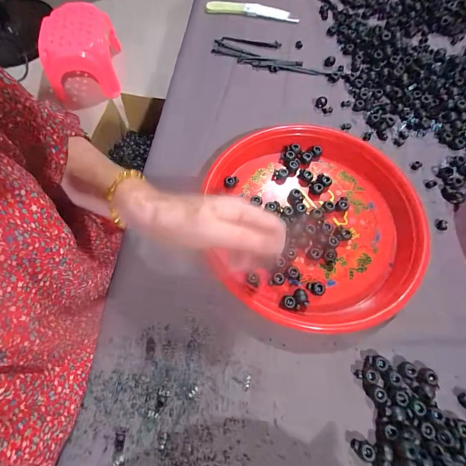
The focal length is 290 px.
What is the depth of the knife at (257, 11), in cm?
53.2
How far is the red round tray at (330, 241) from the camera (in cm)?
35.0
